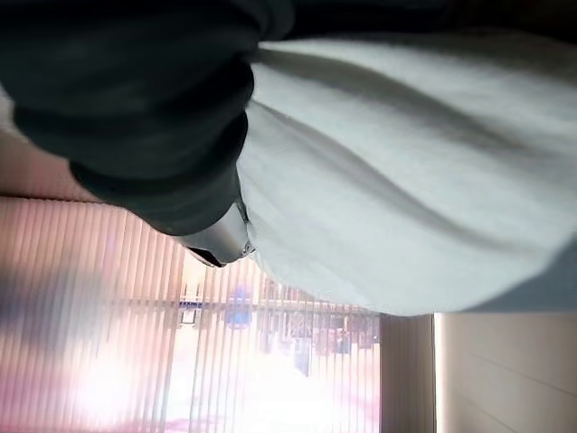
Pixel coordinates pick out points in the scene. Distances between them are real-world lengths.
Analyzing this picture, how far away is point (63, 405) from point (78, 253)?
0.793 metres

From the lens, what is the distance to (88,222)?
1.524m

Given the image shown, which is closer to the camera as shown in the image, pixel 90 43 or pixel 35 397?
pixel 90 43

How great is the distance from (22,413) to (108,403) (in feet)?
1.445

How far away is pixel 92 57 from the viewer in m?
0.112

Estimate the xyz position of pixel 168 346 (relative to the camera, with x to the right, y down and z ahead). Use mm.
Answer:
(-656, 714, 1503)

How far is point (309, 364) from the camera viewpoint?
5.222 ft

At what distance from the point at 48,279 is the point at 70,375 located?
520 millimetres

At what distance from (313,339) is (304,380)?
22.7cm

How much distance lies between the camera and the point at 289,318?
1.615 metres

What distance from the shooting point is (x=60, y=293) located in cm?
145.6

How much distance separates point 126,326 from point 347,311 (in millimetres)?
1243

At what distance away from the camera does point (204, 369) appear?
4.971 ft

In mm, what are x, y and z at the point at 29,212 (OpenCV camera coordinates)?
(-1409, -20, 1489)

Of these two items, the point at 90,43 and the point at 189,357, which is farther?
the point at 189,357

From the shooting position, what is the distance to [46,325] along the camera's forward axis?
56.05 inches

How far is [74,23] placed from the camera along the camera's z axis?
0.104m

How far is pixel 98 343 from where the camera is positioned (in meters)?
1.452

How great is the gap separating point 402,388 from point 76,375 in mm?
1742

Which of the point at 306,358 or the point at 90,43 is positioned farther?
the point at 306,358

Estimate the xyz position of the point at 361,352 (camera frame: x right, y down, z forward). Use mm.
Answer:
(421, 786, 1637)
